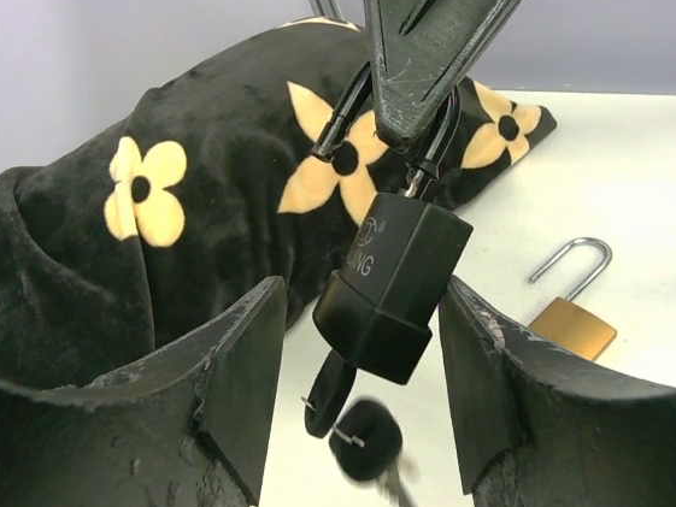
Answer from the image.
[INFO] the thin key located at <391, 484> distance from lens: 358mm
[INFO] the black padlock located at <375, 308> maximum length: 52mm
[INFO] farther of the shackle and the small brass padlock located at <570, 326>: the shackle
[INFO] the black padlock located at <375, 308> range from camera: 133mm
